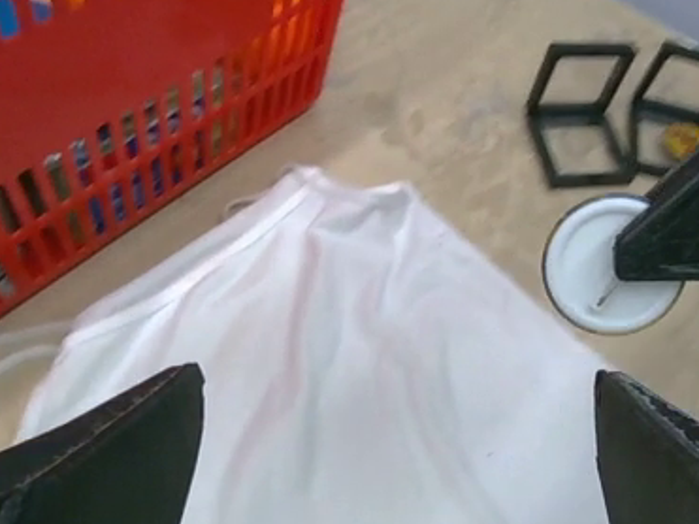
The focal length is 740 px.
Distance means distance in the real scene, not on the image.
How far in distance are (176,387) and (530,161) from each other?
1.515 feet

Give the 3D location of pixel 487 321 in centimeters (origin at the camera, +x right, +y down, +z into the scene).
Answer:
(8.9, 3.8, 46.7)

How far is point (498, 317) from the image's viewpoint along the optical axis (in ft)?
1.540

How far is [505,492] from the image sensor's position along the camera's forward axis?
0.406 m

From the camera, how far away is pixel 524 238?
0.511 metres

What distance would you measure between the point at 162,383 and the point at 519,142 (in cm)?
47.4

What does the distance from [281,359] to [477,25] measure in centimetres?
36.6

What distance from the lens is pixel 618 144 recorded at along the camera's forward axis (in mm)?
561

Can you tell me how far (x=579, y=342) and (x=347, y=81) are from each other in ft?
0.897

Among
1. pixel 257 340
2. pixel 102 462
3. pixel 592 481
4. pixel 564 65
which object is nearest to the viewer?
pixel 102 462

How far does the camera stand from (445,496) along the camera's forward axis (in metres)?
0.403

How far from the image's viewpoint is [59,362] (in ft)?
1.366

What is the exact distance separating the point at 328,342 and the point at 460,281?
0.323ft

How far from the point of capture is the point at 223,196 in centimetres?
51.1

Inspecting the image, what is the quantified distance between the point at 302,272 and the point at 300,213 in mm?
44

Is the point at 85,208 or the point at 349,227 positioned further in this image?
the point at 349,227

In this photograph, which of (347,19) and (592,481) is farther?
(347,19)

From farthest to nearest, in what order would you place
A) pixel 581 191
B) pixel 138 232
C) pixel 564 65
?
pixel 564 65
pixel 581 191
pixel 138 232

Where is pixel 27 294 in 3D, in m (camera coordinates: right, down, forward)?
(-0.184, 0.019, 0.444)

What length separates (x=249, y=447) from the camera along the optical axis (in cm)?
41.1

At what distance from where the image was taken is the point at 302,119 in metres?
0.557

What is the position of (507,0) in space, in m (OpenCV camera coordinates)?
(0.147, -0.241, 0.667)

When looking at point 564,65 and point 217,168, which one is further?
point 564,65
